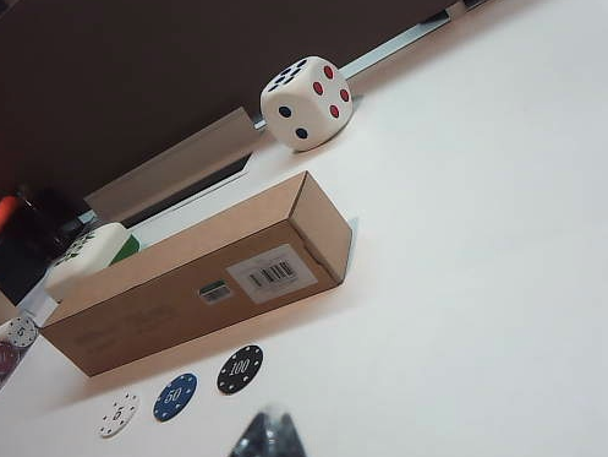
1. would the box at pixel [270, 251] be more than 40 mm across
Yep
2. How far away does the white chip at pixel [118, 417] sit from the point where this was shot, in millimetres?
About 441 mm
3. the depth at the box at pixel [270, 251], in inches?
About 15.7 in
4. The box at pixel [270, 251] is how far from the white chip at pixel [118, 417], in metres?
About 0.188 m
